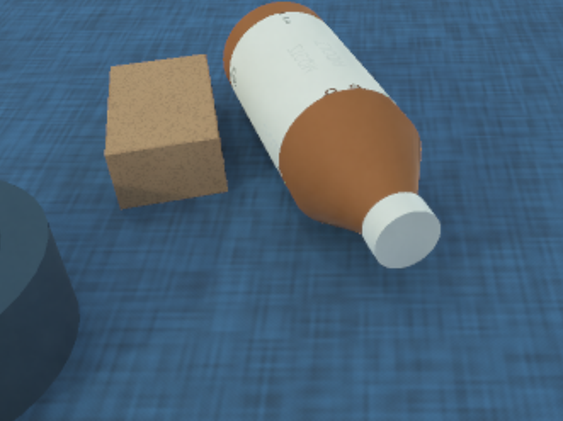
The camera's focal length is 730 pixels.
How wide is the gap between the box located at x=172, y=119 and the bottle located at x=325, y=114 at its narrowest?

1 cm

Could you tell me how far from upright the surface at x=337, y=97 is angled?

84°

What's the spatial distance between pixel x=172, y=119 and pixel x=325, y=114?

9 cm

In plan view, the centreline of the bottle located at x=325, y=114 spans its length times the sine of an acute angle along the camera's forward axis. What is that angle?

72°

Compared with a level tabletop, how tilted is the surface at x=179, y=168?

90°

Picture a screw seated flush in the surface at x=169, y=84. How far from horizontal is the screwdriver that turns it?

90°

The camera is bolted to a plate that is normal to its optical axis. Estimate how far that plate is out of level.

50°

